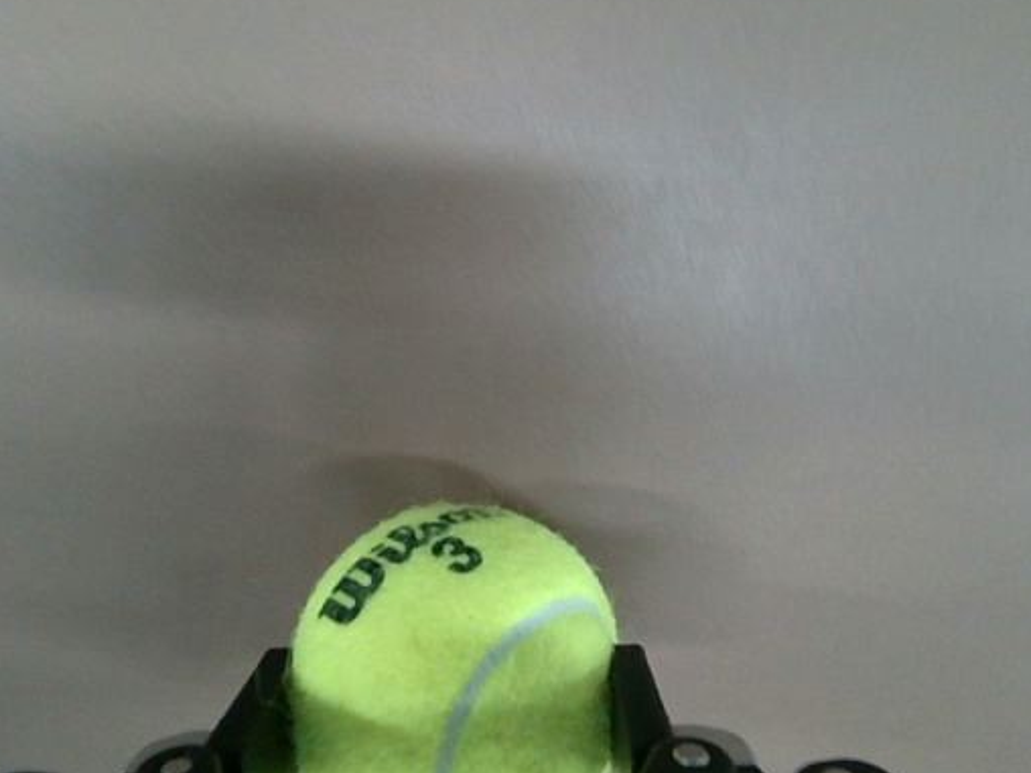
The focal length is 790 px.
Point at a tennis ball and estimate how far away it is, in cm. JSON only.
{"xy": [453, 644], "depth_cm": 12.4}
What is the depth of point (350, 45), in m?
0.156
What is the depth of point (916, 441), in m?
0.177
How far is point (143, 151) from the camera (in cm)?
15.9
